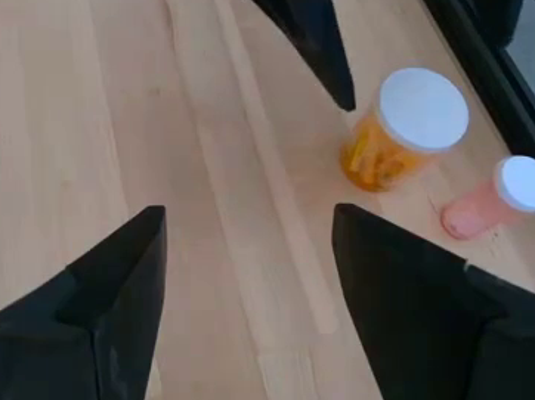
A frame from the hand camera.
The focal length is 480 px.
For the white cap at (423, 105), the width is four centimetres.
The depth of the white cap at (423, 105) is twenty-three centimetres.
